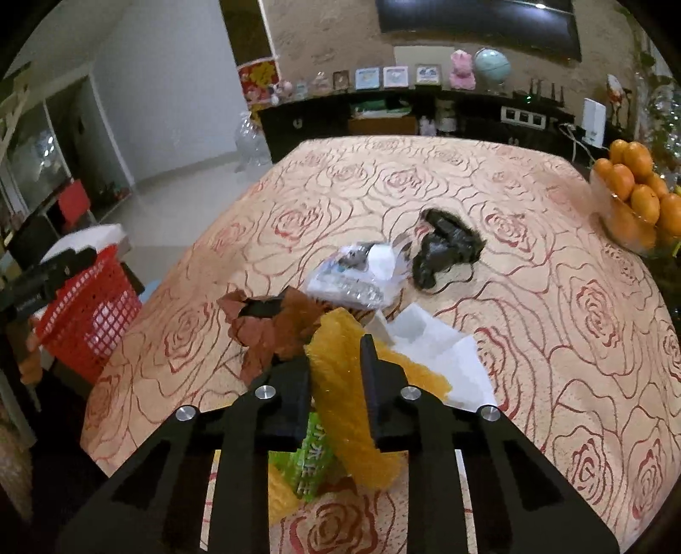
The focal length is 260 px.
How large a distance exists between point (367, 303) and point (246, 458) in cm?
15.4

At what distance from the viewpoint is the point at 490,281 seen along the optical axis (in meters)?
0.209

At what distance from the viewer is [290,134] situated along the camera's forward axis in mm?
1306

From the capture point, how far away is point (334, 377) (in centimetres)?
10.9

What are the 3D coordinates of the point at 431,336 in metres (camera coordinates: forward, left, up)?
(0.180, -0.068, -0.040)

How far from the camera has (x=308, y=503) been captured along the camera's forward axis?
11.5 centimetres

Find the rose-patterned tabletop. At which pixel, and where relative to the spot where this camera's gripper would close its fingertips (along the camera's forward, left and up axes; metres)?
(553, 298), offset (0.050, -0.195, 0.020)

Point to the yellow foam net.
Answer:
(341, 384)

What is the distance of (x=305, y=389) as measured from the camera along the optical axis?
83 millimetres

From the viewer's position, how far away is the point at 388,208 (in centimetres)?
31.4

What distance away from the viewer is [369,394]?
0.081m

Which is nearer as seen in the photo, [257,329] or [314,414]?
[314,414]

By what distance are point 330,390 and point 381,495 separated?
0.082 m

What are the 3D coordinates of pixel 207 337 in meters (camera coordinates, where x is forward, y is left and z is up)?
(0.218, 0.121, -0.052)

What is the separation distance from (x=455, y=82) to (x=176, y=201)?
2027mm

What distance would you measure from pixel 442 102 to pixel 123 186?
4.073m

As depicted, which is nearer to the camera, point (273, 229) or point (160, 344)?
point (160, 344)

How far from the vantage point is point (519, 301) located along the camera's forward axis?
0.188 m

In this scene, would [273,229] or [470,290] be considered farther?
[273,229]
